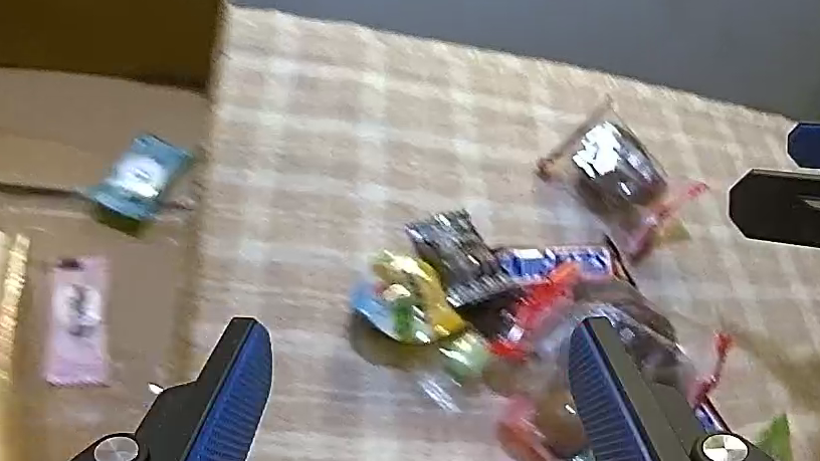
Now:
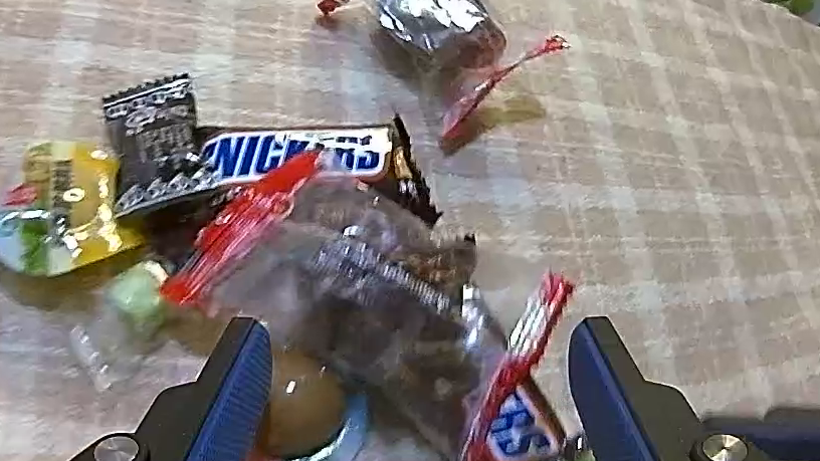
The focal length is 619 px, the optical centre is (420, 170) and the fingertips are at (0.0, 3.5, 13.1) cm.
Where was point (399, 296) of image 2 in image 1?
[647, 345]
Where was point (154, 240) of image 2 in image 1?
[471, 321]
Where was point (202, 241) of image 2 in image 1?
[518, 319]
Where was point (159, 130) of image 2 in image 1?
[468, 247]
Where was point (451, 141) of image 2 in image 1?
[635, 256]
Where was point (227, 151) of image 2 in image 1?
[515, 261]
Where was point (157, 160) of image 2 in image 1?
[472, 266]
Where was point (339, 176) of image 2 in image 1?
[590, 277]
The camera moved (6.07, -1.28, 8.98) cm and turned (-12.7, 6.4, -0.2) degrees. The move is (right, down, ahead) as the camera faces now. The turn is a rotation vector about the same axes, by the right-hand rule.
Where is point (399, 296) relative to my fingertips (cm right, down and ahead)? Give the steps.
Match in image 1: (647, 345)
Lens distortion: too large to triangulate
Depth by eye ≈ 13.2 cm
Right of the camera = (x - centre x) * depth / focal length = (399 - 420) * 13.2 / 619 = -0.4 cm
Down from the camera = (y - centre y) * depth / focal length = (296 - 170) * 13.2 / 619 = 2.7 cm
Offset = (right, down, depth) - fingertips = (-0.4, 2.7, 13.2) - (0.0, 3.5, 13.1) = (-0.4, -0.8, 0.1) cm
If I closed now, would that point be between the fingertips? yes
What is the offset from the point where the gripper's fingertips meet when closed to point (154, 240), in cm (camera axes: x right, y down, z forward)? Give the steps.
Match in image 1: (471, 321)
Lens distortion: too large to triangulate
Depth by eye ≈ 14.4 cm
Right of the camera ≈ -6.7 cm
Down from the camera ≈ 1.8 cm
Offset = (right, down, depth) - fingertips = (-6.7, 1.8, 14.4) - (0.0, 3.5, 13.1) = (-6.7, -1.7, 1.3) cm
If I closed now, would that point be between the fingertips? no
